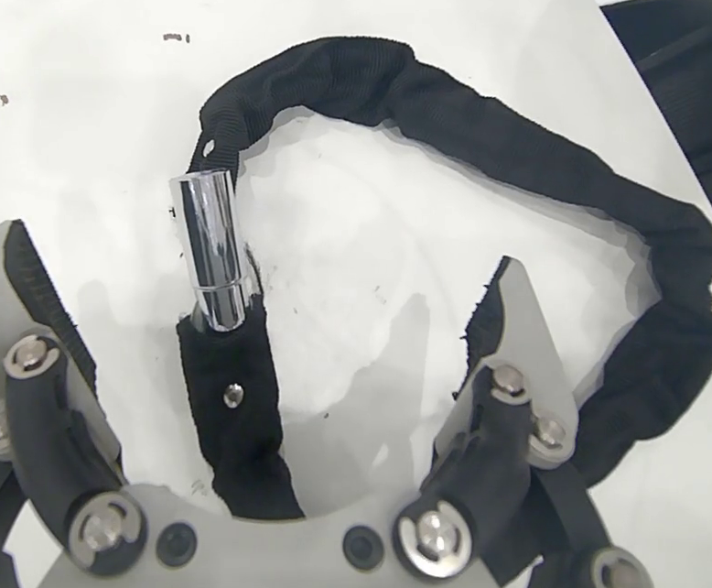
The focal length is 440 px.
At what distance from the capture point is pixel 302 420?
158 mm

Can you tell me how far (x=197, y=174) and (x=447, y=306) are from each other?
0.10 meters

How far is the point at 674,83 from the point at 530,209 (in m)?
0.57

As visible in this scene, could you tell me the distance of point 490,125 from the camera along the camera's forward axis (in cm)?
17.4

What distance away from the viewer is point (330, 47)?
0.16m

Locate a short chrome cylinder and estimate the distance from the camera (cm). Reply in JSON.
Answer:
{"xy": [212, 251], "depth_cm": 12.4}

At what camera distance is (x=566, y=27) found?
21.4cm

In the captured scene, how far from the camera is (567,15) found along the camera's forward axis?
0.709 ft

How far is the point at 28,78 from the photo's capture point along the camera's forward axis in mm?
151

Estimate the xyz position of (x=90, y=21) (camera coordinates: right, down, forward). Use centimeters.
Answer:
(-11.6, -12.0, 16.1)

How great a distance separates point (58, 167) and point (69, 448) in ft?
0.44

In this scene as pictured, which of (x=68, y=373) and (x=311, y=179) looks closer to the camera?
(x=68, y=373)

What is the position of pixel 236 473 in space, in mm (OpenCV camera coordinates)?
(-36, 54, 134)

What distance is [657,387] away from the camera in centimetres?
16.8

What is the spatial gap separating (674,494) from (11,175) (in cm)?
28.1

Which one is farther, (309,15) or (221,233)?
(309,15)

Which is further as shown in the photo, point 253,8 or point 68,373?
point 253,8

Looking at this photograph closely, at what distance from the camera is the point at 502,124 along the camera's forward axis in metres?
0.17

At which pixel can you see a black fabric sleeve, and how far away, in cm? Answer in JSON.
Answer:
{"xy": [536, 189], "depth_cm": 18.1}
